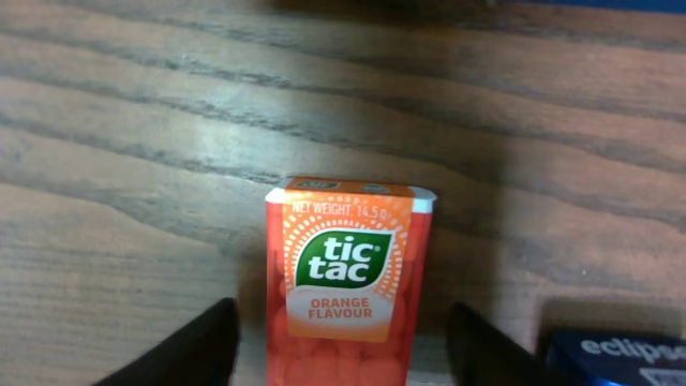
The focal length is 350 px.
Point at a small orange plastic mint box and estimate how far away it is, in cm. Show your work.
Position in the image: (348, 226)
Edges: (268, 281), (420, 281)
Apparent size = 420 − 268 = 152 px
True size ≈ 3.6 cm
Distance = focal length × true size / apparent size = 350 × 3.6 / 152 = 8.3 cm
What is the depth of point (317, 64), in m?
0.086
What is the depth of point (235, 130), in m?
0.090
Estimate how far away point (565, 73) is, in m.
0.085
